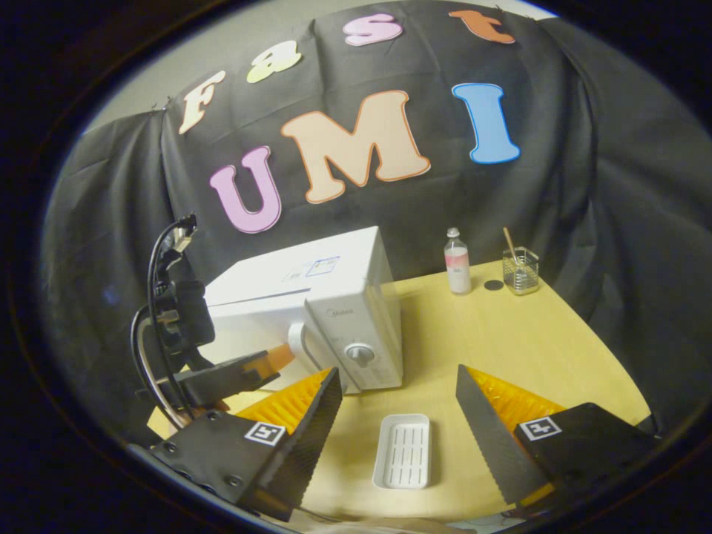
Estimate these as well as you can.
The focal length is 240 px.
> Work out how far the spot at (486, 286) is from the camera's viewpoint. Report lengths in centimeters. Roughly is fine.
57 cm.
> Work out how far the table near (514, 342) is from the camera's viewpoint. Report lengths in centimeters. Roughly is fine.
37 cm.
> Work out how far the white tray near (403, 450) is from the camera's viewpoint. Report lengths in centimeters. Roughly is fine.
24 cm.
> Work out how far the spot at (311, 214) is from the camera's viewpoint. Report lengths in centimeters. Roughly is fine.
71 cm.
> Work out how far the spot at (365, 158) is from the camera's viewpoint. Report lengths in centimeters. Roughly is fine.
59 cm.
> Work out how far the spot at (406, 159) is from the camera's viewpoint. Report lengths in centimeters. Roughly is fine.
57 cm.
